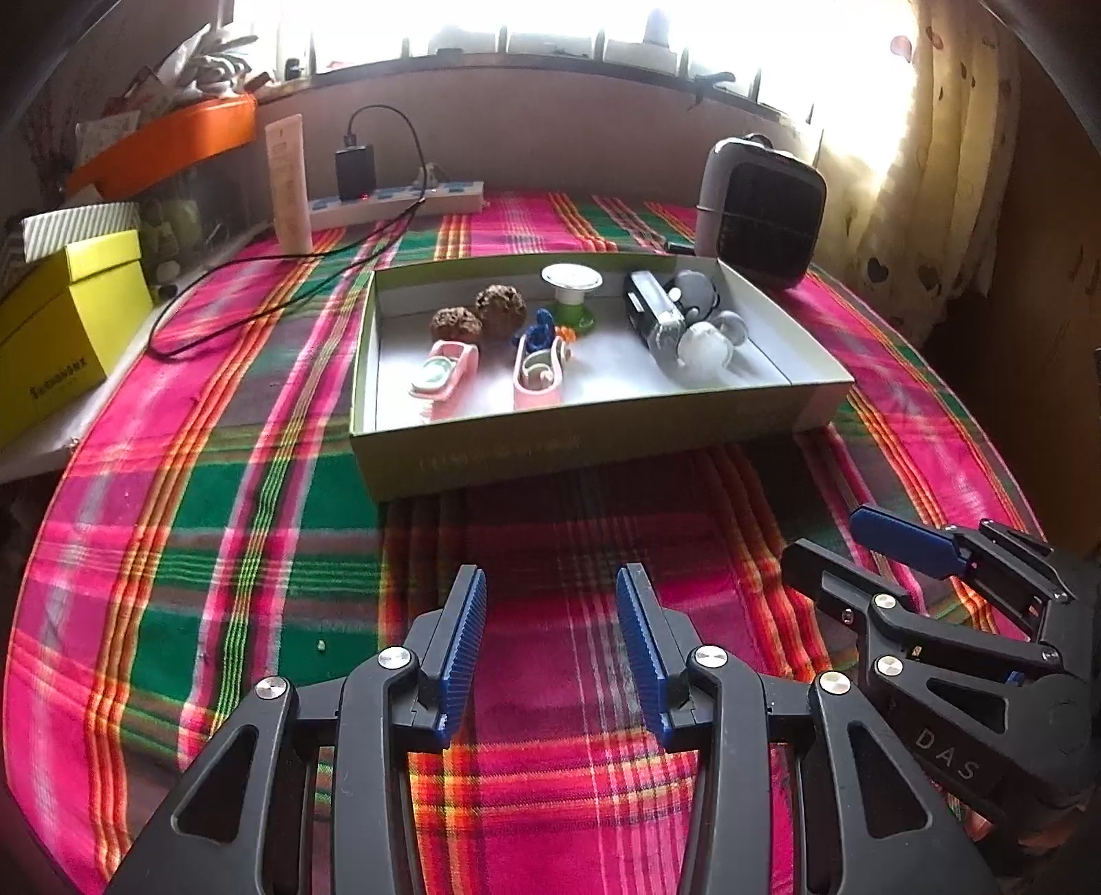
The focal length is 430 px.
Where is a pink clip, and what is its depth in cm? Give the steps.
Pixel: (537, 374)
Endpoints: (514, 371), (563, 375)
Span in pixels = √((563 - 514)² + (375 - 371)²) = 49 px
Physical span ≈ 2.2 cm
Depth = focal length · physical span / span in pixels = 430 · 2.2 / 49 = 19.3 cm
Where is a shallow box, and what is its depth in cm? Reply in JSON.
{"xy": [621, 408], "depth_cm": 15.0}
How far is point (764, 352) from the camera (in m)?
0.248
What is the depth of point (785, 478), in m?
0.180
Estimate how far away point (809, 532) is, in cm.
16.1
